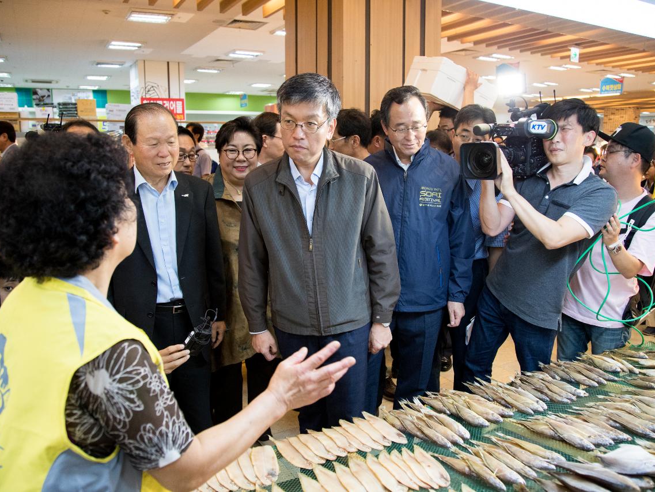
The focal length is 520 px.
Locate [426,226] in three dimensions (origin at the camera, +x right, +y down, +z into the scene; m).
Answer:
(0.47, -0.09, 2.47)

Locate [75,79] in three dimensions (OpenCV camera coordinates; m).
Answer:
(-7.19, -4.76, 15.01)

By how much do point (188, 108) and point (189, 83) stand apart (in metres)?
2.87

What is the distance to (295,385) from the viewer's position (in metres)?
1.20

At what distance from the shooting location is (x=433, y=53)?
4387 millimetres

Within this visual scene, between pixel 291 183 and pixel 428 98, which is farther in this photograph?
pixel 428 98

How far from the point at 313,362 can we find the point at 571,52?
25.6ft

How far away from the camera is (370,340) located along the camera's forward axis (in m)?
2.23

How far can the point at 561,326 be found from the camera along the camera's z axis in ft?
8.09

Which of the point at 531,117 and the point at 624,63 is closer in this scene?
the point at 531,117

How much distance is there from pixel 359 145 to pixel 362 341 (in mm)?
1525

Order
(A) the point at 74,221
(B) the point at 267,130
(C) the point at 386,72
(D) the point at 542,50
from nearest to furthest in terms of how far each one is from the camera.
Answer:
(A) the point at 74,221
(B) the point at 267,130
(C) the point at 386,72
(D) the point at 542,50

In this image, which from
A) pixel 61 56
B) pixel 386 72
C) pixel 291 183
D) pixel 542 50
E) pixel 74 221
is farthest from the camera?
pixel 61 56

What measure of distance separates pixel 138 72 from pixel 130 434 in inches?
494

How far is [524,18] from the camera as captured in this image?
5410 millimetres

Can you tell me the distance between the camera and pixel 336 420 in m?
2.15

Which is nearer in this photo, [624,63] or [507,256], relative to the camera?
[507,256]

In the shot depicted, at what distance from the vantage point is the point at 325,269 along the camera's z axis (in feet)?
6.76

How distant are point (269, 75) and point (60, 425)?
14.2 metres

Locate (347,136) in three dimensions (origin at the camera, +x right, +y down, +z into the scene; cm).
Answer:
(13, -68, 326)

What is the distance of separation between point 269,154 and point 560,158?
64.8 inches

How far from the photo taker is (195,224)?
2.29m

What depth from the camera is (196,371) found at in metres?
2.32
